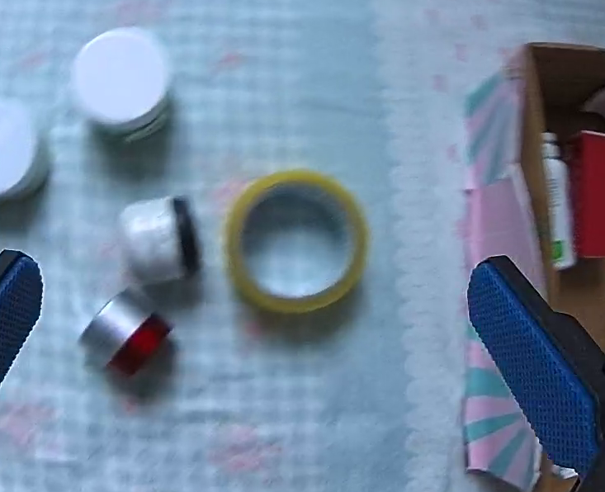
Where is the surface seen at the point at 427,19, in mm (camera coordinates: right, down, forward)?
(112, -188, 396)

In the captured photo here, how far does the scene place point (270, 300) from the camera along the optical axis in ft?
1.067

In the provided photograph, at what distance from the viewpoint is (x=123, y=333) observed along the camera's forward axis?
29.9 centimetres

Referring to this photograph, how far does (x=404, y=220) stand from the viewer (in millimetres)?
381

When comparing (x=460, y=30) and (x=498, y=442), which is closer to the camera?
(x=498, y=442)

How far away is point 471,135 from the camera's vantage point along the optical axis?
0.389 metres

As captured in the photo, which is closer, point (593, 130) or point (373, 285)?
point (373, 285)

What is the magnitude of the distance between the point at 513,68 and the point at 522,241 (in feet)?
0.386

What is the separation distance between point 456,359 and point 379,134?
0.610 feet

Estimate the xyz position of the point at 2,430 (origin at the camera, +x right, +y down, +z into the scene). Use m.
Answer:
(-0.211, 0.152, 0.315)

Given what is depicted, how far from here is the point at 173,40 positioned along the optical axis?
0.361m

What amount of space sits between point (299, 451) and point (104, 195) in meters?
0.234

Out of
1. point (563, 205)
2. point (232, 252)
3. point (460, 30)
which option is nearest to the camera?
point (232, 252)

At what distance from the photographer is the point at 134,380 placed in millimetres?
339

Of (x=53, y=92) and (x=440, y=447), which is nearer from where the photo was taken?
(x=53, y=92)

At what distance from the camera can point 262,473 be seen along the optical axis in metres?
0.347

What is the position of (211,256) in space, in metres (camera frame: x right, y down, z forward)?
(-0.063, 0.008, 0.357)

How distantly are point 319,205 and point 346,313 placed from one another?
0.082m

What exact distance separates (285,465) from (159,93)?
276mm

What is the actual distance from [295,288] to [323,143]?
0.110 m

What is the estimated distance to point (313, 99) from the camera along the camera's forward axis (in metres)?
0.376

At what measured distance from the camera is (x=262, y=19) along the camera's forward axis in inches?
14.69

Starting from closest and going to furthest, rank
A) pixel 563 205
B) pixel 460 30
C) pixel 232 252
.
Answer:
pixel 232 252, pixel 563 205, pixel 460 30
